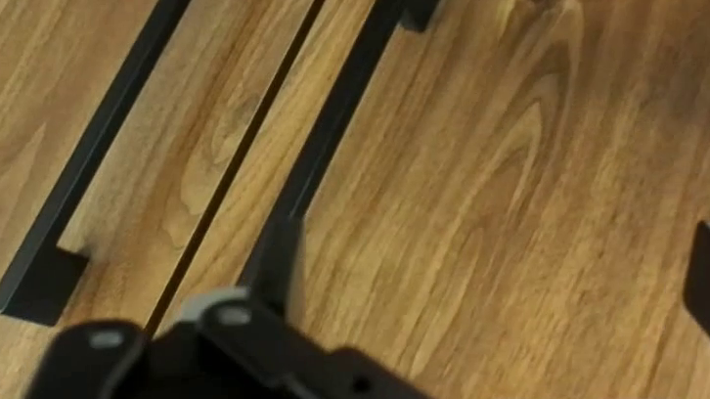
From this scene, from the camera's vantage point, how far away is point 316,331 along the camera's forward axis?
0.949 feet

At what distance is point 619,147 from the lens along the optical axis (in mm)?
272

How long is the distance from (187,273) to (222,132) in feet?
0.219

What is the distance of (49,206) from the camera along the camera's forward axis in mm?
312

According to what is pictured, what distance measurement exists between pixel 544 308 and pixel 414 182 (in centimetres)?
7.2

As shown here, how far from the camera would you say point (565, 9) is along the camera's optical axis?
0.296 meters

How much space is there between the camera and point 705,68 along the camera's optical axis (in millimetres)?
270

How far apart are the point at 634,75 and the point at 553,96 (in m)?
0.031

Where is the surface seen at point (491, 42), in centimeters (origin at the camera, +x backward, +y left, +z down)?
(-30.2, -5.8, -6.7)

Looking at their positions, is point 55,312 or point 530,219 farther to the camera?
point 55,312

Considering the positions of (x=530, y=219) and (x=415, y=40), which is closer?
(x=530, y=219)

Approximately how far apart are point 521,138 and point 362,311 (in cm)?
9.4

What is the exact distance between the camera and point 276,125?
0.325 m

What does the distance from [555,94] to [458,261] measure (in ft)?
0.256

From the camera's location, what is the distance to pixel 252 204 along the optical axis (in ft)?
1.038

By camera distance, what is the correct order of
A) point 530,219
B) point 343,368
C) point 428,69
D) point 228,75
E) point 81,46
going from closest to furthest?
point 343,368, point 530,219, point 428,69, point 228,75, point 81,46

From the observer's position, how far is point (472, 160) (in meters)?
0.289

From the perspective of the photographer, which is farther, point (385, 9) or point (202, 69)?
point (202, 69)

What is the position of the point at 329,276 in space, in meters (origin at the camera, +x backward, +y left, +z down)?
(-0.295, 0.011, 0.031)

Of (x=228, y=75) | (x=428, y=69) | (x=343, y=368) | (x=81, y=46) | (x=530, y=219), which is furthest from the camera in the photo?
(x=81, y=46)

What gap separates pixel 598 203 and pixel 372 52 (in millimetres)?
104

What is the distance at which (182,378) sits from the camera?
113 mm

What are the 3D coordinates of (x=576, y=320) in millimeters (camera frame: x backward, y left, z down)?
(-259, -79, 43)
